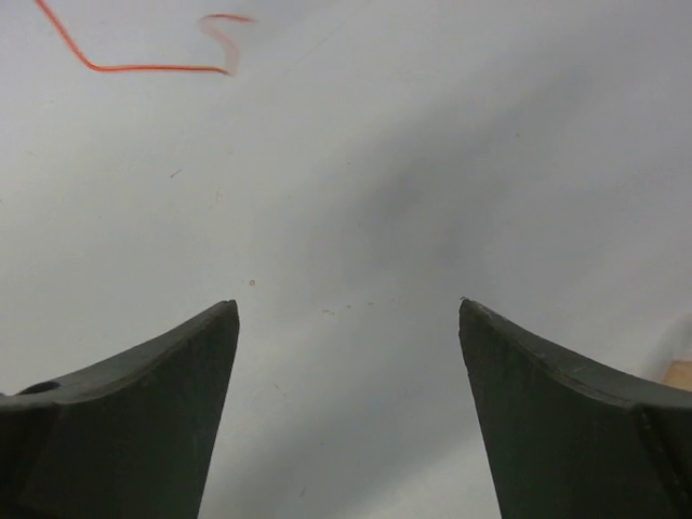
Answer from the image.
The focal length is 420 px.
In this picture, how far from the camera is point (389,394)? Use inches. roughly 11.2 in
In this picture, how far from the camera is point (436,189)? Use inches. roughly 12.0 in
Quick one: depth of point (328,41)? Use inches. roughly 12.9 in
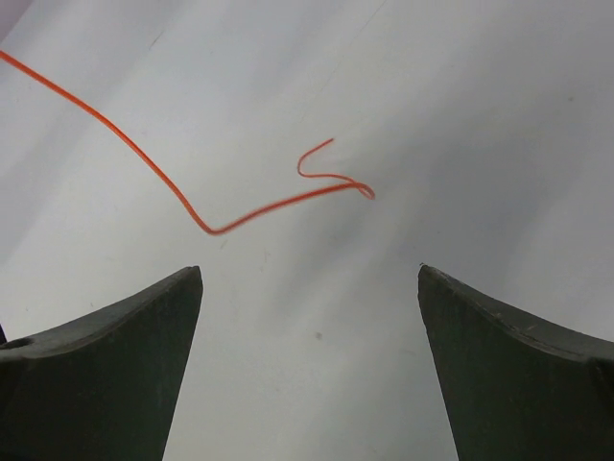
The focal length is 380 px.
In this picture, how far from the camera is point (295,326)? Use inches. roughly 10.3 in
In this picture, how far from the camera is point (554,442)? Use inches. roughly 2.8 in
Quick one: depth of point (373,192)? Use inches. roughly 10.4 in
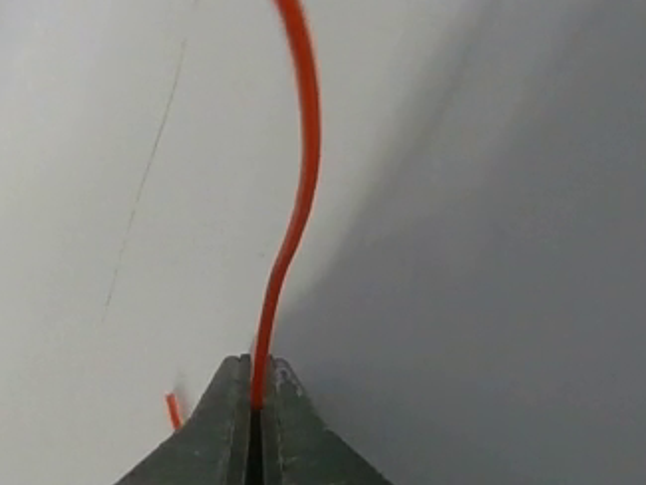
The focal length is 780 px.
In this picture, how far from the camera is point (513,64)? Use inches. roughly 5.6 in
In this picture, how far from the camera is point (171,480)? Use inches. roughly 3.4 in
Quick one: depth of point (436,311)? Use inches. roughly 5.5 in
